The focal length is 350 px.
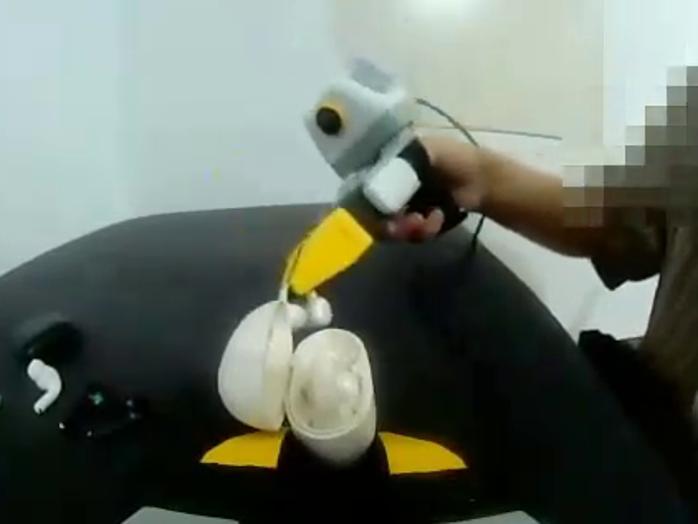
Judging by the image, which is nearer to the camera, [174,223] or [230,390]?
[230,390]

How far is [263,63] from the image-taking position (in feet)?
1.934

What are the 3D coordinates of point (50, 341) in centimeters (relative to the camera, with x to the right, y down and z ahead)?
(-20.8, 5.4, 17.4)

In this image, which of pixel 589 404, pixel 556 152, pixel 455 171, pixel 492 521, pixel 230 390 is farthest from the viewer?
pixel 556 152

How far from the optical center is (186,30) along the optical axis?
1.803 ft

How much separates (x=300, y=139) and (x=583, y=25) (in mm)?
696

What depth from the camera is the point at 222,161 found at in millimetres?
659

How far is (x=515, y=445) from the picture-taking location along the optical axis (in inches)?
4.38

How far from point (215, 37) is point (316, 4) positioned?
0.211 meters

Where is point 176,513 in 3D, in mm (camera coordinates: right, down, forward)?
(-40, 59, 59)

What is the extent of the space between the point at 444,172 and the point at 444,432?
191 mm

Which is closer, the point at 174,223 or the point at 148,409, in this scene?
the point at 148,409

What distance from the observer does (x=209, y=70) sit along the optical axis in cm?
58.9

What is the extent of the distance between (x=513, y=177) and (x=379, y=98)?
5.06 inches

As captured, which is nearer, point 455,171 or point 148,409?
point 148,409

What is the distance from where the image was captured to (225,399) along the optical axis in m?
0.100

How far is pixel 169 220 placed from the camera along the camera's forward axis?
611 millimetres

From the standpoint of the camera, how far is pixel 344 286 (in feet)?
0.915

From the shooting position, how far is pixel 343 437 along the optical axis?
3.74 inches

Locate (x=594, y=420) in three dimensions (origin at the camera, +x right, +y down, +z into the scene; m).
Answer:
(0.108, 0.068, 0.113)

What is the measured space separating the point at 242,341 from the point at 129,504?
77 millimetres

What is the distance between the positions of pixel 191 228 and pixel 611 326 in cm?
97.3

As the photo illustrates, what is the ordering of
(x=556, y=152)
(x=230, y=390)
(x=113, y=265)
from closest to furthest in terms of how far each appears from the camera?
1. (x=230, y=390)
2. (x=113, y=265)
3. (x=556, y=152)
